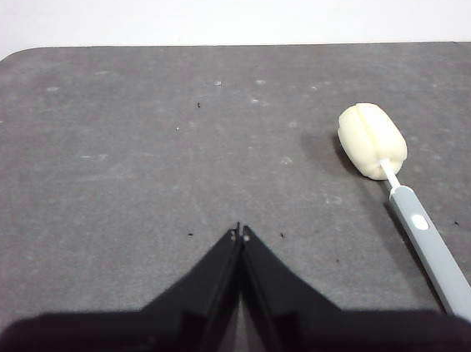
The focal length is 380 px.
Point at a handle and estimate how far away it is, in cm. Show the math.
Pixel: (453, 288)
Opposite edges: (432, 282), (458, 267)
Span in the image = √((458 − 432)² + (282 − 267)²) = 30 px
Physical span ≈ 2.0 cm
Distance = focal length × physical span ÷ span in the image = 380 × 2.0 ÷ 30 = 25.3 cm
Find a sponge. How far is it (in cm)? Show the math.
Pixel: (371, 138)
Opposite edges: (349, 156), (394, 125)
Span in the image = √((394 − 349)² + (156 − 125)²) = 55 px
Physical span ≈ 5.1 cm
Distance = focal length × physical span ÷ span in the image = 380 × 5.1 ÷ 55 = 35.2 cm
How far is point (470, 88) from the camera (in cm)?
55.8
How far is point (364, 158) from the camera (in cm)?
35.3
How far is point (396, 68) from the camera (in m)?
0.630
